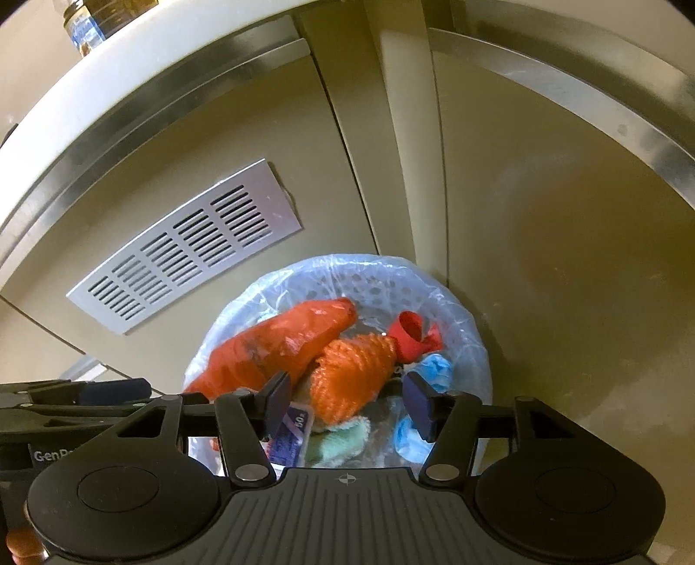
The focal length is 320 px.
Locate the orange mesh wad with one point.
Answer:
[352, 374]

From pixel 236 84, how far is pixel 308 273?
6.91 inches

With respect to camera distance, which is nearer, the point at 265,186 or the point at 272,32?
the point at 272,32

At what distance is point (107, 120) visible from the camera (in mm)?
136

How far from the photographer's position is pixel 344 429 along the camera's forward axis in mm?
213

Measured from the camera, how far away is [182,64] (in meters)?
0.132

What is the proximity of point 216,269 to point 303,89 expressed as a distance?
0.576 feet

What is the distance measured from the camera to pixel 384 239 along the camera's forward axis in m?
0.342

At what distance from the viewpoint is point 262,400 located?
0.096m

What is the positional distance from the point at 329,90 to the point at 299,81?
2.4 cm

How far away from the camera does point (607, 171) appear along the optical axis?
77 mm

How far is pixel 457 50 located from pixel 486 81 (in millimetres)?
23

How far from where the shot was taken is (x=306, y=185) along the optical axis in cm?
25.7

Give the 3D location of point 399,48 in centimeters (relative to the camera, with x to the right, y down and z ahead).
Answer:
(3.5, -15.7, 15.6)

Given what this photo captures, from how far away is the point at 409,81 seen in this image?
173 millimetres

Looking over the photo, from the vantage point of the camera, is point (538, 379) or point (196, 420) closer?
point (196, 420)

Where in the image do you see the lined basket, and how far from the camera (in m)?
(469,330), 0.226 m

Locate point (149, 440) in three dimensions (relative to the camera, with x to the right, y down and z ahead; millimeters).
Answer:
(-45, 32, 61)

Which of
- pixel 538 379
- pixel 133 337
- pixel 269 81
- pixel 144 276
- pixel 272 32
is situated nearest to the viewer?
pixel 272 32
